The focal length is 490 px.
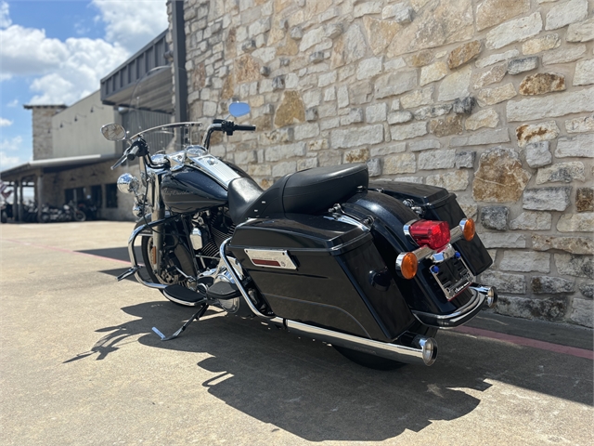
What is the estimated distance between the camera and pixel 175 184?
3727 mm

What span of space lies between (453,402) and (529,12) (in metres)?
3.08

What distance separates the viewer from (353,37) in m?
5.20

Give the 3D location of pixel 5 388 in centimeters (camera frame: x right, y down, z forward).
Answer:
(-163, 93, 274)

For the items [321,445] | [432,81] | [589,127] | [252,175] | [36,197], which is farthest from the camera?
[36,197]

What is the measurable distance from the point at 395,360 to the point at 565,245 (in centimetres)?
200

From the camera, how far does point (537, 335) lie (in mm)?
3533

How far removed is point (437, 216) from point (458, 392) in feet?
3.26

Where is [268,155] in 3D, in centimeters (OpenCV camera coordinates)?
(-36, -86, 627)

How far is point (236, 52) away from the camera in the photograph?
263 inches

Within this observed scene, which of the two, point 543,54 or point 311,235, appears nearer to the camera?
point 311,235

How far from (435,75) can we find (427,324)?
2827 millimetres

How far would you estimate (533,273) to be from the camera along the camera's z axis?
154 inches

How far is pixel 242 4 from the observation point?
6523 millimetres

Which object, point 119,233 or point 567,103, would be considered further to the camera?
point 119,233

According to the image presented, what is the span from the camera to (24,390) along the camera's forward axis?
107 inches

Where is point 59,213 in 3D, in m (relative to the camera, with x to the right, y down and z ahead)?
(-10.73, -0.44, 22.17)

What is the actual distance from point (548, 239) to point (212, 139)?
4.87m

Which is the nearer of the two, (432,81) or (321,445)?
(321,445)

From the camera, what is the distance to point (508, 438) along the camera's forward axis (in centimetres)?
212

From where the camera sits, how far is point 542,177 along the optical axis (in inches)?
150

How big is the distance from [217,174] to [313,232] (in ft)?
4.55

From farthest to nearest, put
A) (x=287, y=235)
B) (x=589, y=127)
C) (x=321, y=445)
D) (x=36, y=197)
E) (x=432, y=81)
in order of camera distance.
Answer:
(x=36, y=197)
(x=432, y=81)
(x=589, y=127)
(x=287, y=235)
(x=321, y=445)
